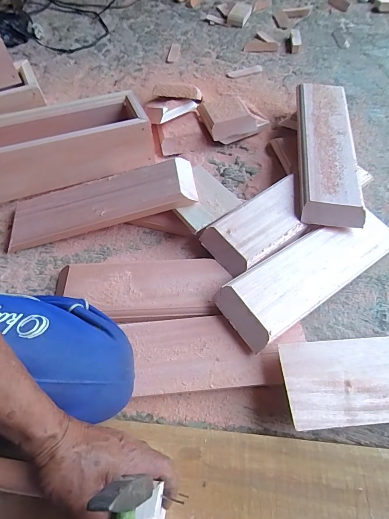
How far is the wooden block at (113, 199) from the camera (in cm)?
63.1
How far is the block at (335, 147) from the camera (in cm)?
66.2
